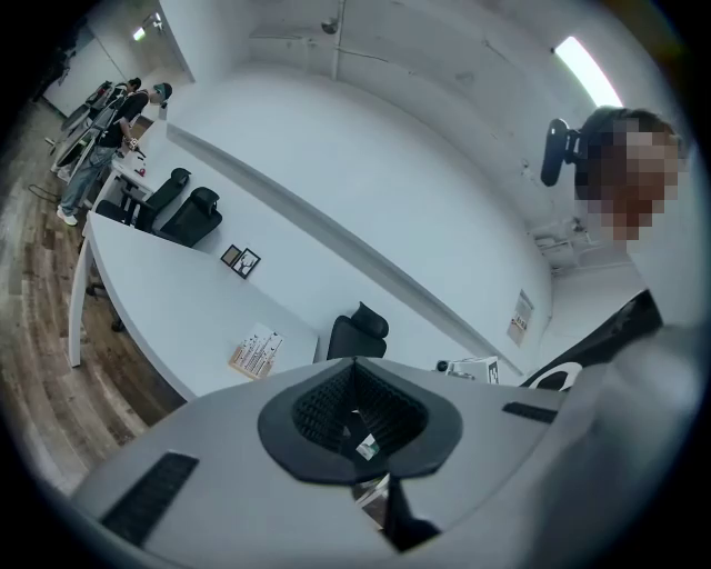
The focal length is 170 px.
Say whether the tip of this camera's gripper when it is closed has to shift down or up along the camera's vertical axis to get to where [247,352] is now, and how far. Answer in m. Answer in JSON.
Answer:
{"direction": "down", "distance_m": 0.122}

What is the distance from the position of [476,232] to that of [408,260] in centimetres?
77.5

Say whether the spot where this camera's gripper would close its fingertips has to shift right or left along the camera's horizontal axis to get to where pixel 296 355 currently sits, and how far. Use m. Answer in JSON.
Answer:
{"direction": "left", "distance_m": 0.243}

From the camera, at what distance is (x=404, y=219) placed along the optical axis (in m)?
1.163

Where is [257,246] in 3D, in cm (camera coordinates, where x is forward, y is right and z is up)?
(115.2, -72.4, 27.4)

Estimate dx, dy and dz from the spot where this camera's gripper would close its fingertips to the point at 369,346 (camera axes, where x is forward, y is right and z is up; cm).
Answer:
(98.1, 10.0, -37.8)

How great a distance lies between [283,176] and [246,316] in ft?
3.294

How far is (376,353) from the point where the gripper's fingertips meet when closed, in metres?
1.115

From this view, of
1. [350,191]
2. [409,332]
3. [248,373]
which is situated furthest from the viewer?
[409,332]

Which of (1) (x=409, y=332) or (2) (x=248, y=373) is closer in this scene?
(2) (x=248, y=373)

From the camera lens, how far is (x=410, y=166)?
121.7 centimetres

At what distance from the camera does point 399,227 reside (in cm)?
115.0

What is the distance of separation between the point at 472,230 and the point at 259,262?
5.839 ft

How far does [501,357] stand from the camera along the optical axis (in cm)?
128.7

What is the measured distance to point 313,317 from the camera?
1.174 m

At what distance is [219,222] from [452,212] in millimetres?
1852

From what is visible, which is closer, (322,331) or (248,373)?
(248,373)

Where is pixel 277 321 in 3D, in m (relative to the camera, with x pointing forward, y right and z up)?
(0.852, -0.412, -0.213)

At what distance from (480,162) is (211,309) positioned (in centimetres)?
245.7

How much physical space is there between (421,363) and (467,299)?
64.6 centimetres

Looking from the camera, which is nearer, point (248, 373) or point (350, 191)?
point (248, 373)

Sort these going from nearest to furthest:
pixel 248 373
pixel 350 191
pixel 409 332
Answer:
pixel 248 373, pixel 350 191, pixel 409 332

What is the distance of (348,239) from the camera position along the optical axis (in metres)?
1.228

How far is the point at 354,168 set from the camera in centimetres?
113.8

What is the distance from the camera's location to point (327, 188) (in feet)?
3.586

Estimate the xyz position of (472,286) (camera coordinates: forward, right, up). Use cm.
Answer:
(121.8, 98.6, -3.1)

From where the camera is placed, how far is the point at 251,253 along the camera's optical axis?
1.141 m
